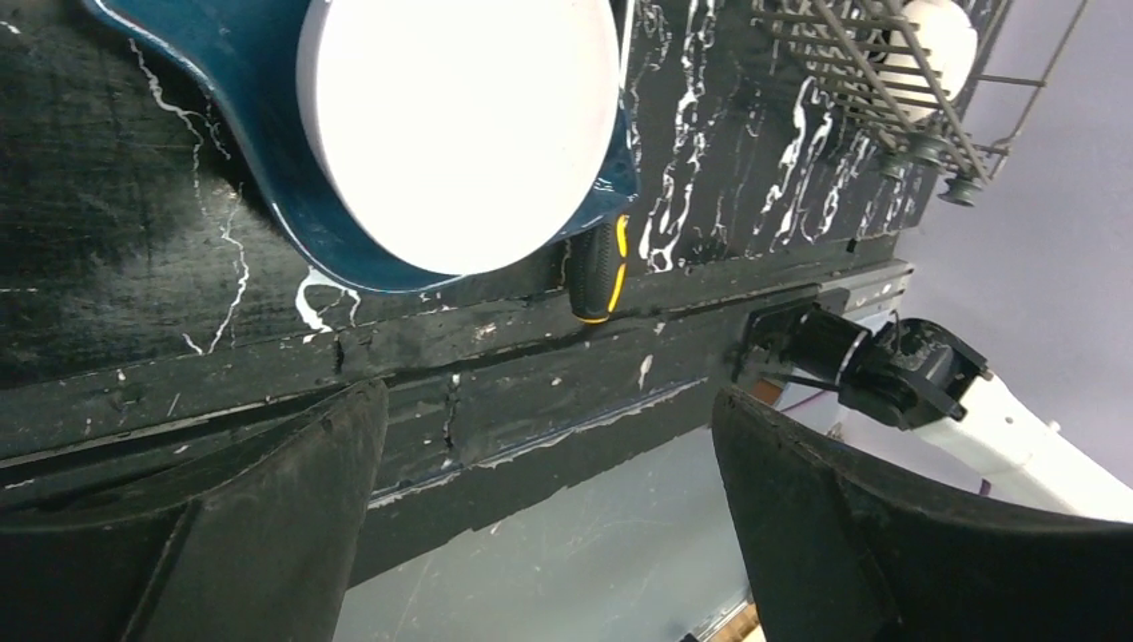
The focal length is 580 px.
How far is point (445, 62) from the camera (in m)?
0.16
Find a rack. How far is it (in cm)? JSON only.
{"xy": [831, 32], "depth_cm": 29.3}
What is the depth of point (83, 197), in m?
0.17
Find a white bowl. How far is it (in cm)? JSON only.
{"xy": [458, 90], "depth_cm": 17.0}
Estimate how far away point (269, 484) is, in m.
0.09
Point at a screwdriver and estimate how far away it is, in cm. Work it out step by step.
Pixel: (600, 246)
Endpoints: (565, 268), (625, 268)
Size in pixels = 625 - 565 = 60 px
True size ≈ 3.2 cm
Depth = focal length · true size / size in pixels = 580 · 3.2 / 60 = 30.9 cm
